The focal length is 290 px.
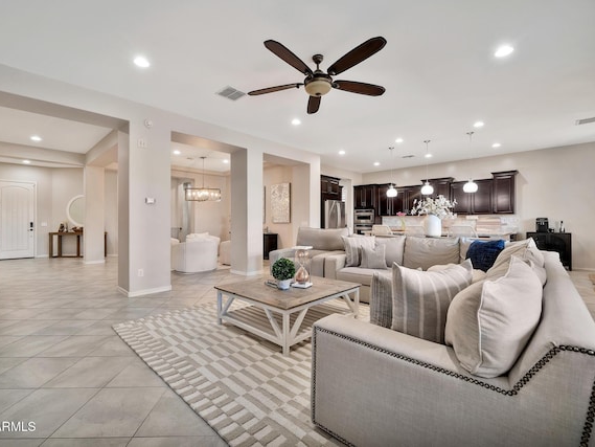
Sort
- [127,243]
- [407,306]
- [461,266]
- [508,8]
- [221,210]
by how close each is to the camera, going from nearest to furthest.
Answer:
1. [407,306]
2. [461,266]
3. [508,8]
4. [127,243]
5. [221,210]

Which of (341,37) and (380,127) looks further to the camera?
(380,127)

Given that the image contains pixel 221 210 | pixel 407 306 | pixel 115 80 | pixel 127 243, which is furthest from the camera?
pixel 221 210

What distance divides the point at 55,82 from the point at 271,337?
12.7 ft

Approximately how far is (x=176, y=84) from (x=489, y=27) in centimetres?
337

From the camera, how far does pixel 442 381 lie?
1055 mm

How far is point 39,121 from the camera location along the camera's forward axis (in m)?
5.03

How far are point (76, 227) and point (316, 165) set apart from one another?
7.26 meters

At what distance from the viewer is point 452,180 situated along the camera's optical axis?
8153 millimetres

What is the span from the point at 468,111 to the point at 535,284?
423 centimetres

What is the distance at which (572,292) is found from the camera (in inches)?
50.7

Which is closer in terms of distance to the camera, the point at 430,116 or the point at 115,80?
the point at 115,80

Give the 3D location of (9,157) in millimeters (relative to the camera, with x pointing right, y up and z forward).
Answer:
(-6765, 1549, 6653)

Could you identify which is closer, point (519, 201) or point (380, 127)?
point (380, 127)

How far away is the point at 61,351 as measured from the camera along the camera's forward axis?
7.89 ft

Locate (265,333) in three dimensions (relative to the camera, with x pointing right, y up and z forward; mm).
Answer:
(-290, -979, 2544)

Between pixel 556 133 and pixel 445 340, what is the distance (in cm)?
669

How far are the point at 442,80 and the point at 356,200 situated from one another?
265 inches

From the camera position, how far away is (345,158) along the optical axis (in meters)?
7.93

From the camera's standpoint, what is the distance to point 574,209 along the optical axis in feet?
21.4

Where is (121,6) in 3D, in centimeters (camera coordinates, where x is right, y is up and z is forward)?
(-141, 173, 227)

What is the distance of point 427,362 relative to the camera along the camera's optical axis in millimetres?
1104

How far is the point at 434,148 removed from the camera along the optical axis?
6.79m
